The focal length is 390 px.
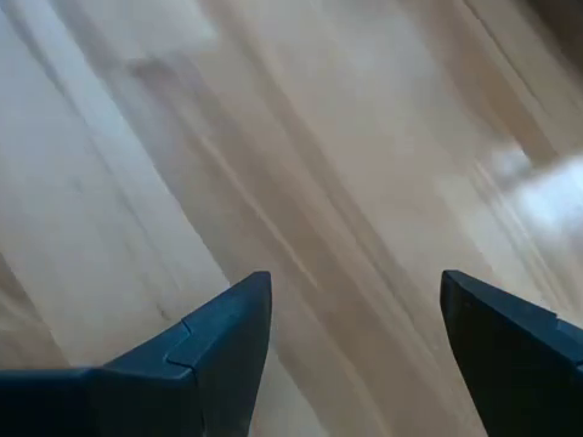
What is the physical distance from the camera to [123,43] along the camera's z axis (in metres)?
0.14

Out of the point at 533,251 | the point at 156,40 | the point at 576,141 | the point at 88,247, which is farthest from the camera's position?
the point at 576,141

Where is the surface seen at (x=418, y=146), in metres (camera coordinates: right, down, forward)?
(0.052, -0.030, 0.158)

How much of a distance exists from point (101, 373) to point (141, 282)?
0.259 feet

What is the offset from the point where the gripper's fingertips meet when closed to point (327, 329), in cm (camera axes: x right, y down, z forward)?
(-0.8, 1.7, 1.8)

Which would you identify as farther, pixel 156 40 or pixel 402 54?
pixel 402 54

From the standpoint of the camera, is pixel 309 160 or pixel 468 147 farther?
pixel 468 147

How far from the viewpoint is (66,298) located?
10.9 centimetres

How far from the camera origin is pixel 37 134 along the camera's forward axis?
4.70 inches

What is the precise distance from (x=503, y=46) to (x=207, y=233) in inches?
7.02

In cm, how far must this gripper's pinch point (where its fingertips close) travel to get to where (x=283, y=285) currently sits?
2.9

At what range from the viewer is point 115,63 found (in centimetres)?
13.2

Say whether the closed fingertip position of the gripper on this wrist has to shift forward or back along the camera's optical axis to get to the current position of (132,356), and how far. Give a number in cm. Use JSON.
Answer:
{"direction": "back", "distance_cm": 4.3}

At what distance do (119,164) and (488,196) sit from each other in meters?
0.14

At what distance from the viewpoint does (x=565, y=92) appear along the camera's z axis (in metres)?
0.20

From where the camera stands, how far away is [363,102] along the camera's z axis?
15.7cm

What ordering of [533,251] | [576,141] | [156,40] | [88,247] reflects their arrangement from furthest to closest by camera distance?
[576,141]
[533,251]
[156,40]
[88,247]

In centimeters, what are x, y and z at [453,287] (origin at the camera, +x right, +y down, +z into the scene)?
(4.0, 1.7, 9.3)

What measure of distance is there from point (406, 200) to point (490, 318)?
7.7cm

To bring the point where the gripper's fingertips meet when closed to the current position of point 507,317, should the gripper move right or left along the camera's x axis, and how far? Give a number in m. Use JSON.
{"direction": "right", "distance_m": 0.022}

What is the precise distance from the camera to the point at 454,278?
3.79 inches

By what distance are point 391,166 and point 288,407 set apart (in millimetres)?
93

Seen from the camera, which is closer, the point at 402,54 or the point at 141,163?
the point at 141,163

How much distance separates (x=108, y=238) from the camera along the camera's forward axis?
0.12 m

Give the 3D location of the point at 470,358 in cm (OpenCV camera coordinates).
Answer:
(4.1, 3.2, 8.6)

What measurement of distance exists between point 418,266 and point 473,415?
54 mm

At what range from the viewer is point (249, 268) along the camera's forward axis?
125mm
